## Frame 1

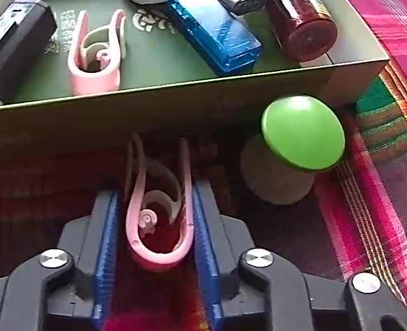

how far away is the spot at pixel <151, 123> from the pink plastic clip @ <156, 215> 1.3 inches
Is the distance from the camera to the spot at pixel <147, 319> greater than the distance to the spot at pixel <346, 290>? yes
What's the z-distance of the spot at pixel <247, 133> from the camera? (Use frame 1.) 6.0 inches
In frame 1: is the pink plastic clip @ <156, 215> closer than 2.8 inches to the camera no
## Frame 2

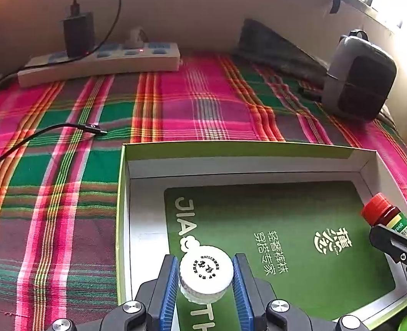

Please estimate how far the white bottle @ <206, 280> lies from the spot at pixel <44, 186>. 5.8 inches
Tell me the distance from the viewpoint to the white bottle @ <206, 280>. 4.0 inches
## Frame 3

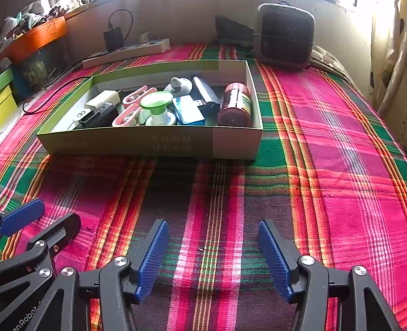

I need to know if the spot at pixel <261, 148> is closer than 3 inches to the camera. no
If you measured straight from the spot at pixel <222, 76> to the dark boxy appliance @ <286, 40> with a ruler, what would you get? 6.7 inches
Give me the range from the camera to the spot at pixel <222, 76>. 9.5 inches
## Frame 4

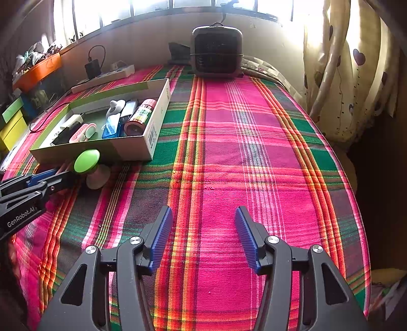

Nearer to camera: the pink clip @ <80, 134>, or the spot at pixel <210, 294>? the spot at pixel <210, 294>
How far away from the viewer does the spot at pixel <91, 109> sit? 9.6 inches
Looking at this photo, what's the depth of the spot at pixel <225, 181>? 5.7 inches
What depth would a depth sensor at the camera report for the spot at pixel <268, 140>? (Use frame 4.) 7.2 inches
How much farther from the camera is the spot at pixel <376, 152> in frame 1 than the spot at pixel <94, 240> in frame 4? 2.3 inches
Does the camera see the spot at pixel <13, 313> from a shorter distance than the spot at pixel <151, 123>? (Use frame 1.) yes
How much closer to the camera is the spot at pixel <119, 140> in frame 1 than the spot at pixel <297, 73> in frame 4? 11.3 inches
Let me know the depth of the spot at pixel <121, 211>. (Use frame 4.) 4.9 inches
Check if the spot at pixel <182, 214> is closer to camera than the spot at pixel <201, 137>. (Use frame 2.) yes
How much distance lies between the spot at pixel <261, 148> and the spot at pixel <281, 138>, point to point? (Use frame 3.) 1.1 inches
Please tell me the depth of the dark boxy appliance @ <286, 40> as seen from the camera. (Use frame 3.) 10.8 inches
